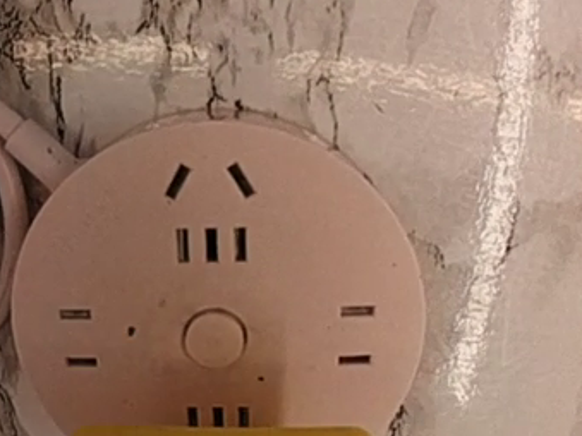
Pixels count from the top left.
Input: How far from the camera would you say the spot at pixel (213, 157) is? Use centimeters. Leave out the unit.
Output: 12.2
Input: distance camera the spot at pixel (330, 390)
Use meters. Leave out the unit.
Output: 0.136
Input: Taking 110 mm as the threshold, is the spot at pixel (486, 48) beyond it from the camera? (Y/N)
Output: Y.
